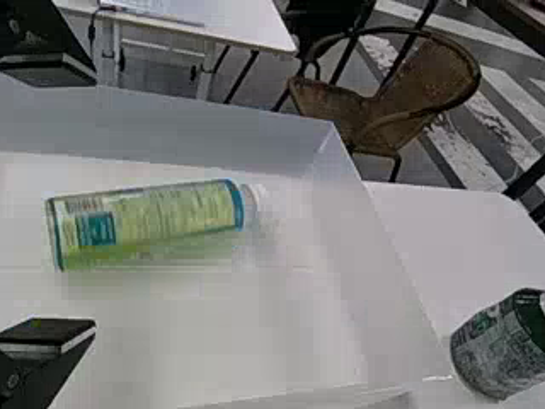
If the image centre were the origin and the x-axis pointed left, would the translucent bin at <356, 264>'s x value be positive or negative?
negative
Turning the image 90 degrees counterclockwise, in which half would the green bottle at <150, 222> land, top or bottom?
bottom
